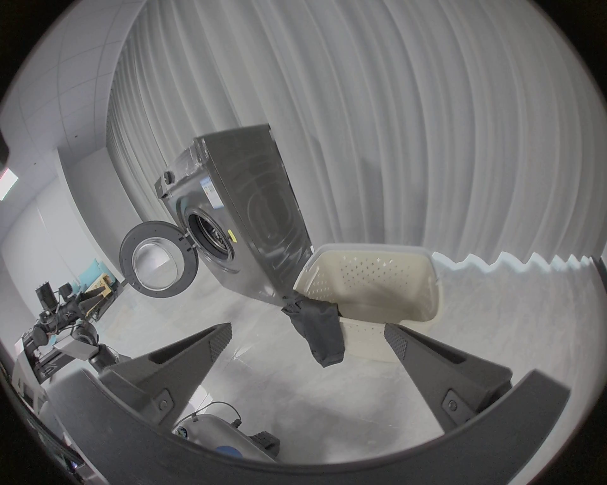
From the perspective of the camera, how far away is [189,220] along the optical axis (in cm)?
73.0

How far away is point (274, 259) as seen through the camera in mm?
720

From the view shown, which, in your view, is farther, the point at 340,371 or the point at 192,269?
the point at 192,269

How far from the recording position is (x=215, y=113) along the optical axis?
756 millimetres

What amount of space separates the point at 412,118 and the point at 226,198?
0.717 meters

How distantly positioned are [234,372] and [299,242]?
738mm

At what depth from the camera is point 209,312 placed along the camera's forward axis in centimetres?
96.9

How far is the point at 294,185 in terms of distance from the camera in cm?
82.0

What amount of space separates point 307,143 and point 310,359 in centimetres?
96.2

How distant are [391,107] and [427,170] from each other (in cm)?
26.9

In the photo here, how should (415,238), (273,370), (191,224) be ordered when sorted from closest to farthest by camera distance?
(273,370), (415,238), (191,224)

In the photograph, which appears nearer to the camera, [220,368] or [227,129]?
[220,368]

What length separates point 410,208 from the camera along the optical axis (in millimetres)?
639

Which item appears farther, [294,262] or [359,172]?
[294,262]

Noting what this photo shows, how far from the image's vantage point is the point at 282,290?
771 mm

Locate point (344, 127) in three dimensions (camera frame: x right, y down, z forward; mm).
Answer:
(171, -489, 597)

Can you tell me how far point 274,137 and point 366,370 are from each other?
1048 millimetres

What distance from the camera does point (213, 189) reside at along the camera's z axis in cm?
48.0

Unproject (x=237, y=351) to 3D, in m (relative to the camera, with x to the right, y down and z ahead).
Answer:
(-0.335, 0.547, 0.691)

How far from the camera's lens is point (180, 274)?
79.3cm

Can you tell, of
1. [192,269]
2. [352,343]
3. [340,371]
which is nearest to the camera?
[352,343]

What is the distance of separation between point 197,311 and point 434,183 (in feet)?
5.117

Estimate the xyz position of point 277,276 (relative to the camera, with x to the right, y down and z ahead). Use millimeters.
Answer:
(-123, 157, 736)
